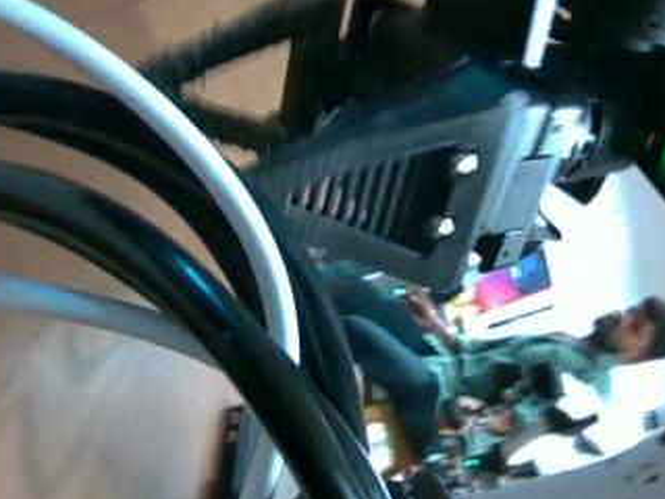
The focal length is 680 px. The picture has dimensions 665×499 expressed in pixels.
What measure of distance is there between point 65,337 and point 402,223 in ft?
1.15

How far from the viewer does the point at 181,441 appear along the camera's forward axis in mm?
565

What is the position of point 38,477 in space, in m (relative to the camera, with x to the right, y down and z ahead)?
(-0.171, 0.133, 0.400)

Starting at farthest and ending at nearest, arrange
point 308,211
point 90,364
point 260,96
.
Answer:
point 260,96
point 90,364
point 308,211

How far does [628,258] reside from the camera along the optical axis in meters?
3.42

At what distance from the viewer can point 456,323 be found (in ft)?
8.96

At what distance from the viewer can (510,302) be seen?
9.975 ft

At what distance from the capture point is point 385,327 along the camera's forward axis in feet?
6.71

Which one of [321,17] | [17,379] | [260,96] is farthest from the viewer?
[260,96]

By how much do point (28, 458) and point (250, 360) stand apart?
37.3cm

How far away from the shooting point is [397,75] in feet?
0.72

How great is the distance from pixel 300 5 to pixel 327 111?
3.7cm

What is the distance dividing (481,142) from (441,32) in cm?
5.7

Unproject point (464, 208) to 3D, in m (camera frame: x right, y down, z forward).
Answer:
(0.038, -0.011, 0.192)

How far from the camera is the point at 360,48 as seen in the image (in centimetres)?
23.8

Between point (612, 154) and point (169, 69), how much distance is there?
172 millimetres

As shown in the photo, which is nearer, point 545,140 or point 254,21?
point 545,140

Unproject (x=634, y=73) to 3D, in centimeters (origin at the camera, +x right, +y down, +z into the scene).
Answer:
(11.8, -6.9, 25.8)

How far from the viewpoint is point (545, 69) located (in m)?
0.21

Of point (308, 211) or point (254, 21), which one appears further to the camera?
point (254, 21)

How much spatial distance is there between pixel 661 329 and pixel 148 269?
1.95 metres

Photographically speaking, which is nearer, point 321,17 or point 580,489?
point 321,17

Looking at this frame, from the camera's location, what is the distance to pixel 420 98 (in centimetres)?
18.5
